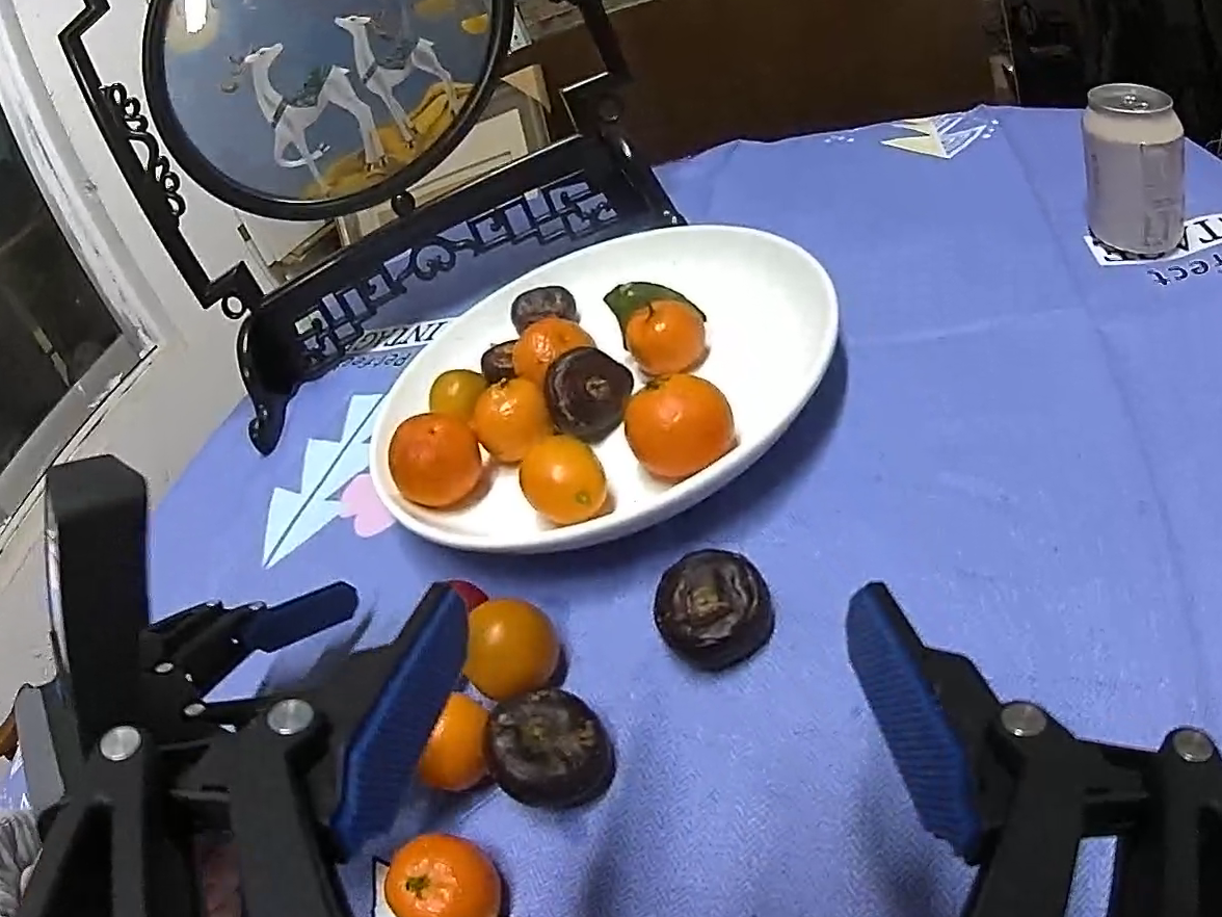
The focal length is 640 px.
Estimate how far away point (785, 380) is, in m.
0.293
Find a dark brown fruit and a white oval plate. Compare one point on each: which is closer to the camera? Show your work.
Dark brown fruit: at (715, 613), depth ≈ 20.2 cm
White oval plate: at (767, 298), depth ≈ 34.2 cm
Compare the depths: 20.2 < 34.2
Closer: dark brown fruit
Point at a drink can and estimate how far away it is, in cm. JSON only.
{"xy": [1131, 125], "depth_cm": 23.9}
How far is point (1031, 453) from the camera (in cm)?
22.3
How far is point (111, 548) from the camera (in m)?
0.117
